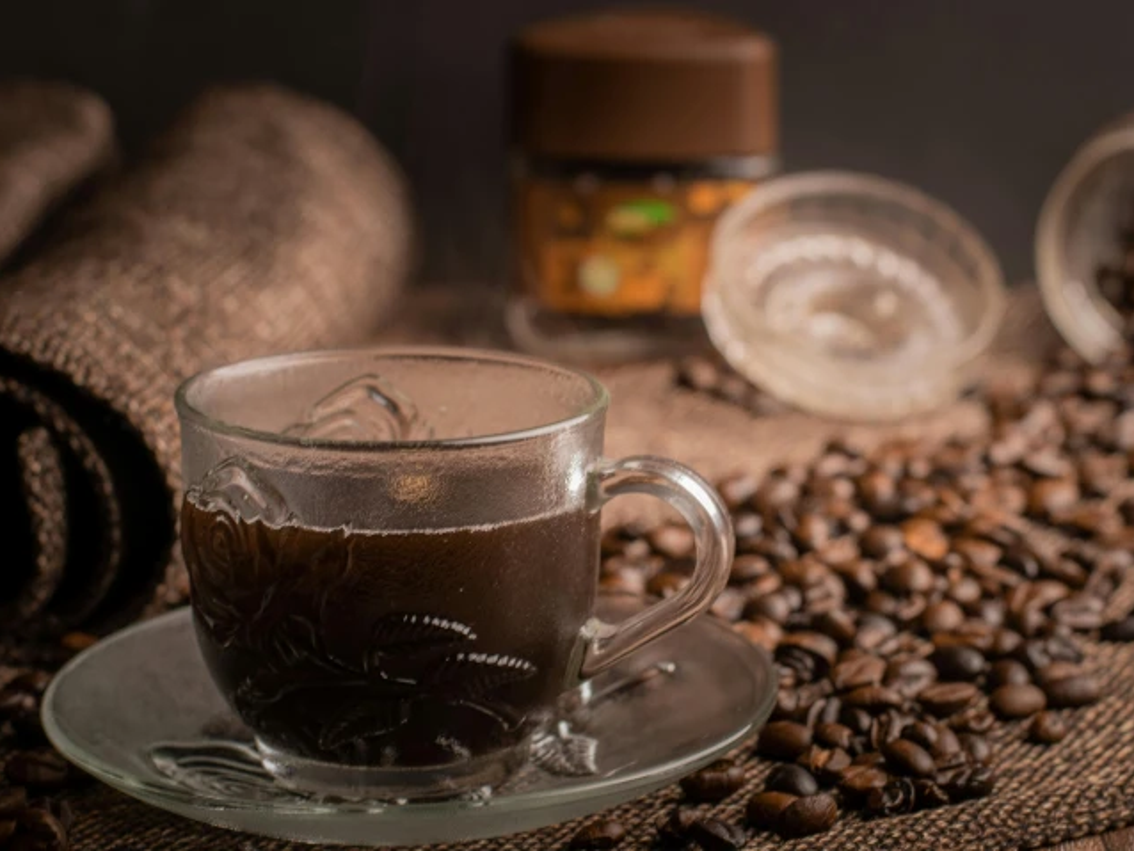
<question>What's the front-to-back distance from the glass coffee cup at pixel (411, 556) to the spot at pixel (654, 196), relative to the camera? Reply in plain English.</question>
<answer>Behind the glass coffee cup at pixel (411, 556), at a greater camera distance, sits the spot at pixel (654, 196), by 27cm.</answer>
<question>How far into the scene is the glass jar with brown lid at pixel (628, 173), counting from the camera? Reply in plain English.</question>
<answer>The photo places the glass jar with brown lid at pixel (628, 173) at a depth of 73cm.</answer>
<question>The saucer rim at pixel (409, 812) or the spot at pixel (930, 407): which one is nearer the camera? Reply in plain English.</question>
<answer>Weighing the saucer rim at pixel (409, 812) against the spot at pixel (930, 407) for camera distance, the nearer is the saucer rim at pixel (409, 812).</answer>
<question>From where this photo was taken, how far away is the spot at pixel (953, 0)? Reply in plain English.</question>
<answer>As far as I can tell, the spot at pixel (953, 0) is 84cm from the camera.</answer>
